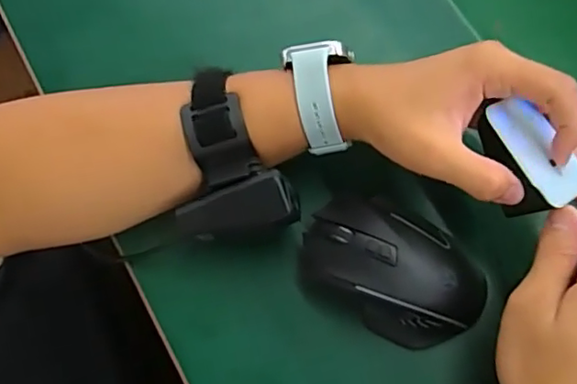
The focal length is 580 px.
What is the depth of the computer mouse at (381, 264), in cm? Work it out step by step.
Opposite edges: (309, 222), (476, 324)
Real size ≈ 12.1 cm
Size in the image = √((476 − 309)² + (324 − 222)²) = 196 px
Distance = focal length × real size / size in the image = 580 × 12.1 / 196 = 35.8 cm
